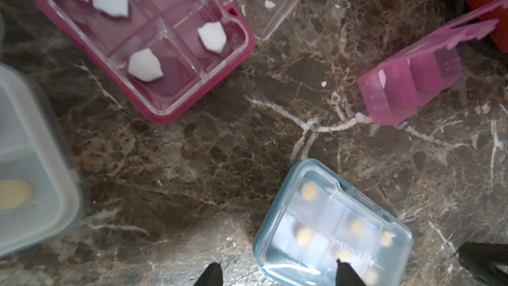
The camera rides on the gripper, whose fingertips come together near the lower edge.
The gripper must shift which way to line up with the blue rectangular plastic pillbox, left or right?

Right

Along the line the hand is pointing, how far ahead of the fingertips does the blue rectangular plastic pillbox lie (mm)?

Around 50 millimetres

